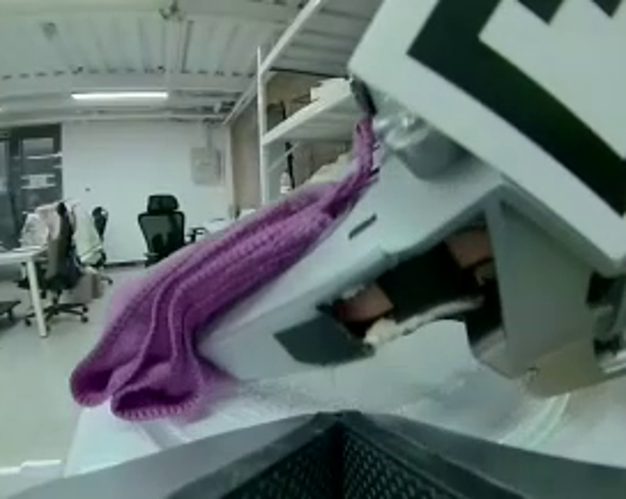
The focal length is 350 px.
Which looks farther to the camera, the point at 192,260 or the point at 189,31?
the point at 189,31

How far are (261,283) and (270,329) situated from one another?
0.060 feet

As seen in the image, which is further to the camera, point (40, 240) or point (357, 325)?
point (40, 240)

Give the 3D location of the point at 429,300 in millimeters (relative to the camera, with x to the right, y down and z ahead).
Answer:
(37, 16, 107)

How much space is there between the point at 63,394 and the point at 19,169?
4.793 m

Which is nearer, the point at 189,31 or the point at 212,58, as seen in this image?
the point at 189,31

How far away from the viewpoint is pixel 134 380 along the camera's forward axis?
0.461 feet

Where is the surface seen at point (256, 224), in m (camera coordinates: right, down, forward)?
(-0.021, -0.010, 0.129)

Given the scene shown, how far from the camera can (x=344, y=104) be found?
3.702 feet

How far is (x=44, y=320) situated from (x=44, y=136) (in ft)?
12.175

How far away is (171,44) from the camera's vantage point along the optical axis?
11.237 feet

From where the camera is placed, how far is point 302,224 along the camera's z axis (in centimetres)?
12.3

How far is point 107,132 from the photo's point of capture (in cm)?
479.7

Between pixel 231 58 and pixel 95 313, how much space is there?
11.125ft

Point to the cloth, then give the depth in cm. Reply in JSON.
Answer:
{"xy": [201, 306], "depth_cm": 13.6}

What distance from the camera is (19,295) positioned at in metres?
3.435

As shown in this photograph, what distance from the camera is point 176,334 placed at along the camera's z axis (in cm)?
13.6

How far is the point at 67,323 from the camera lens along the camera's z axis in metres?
3.049
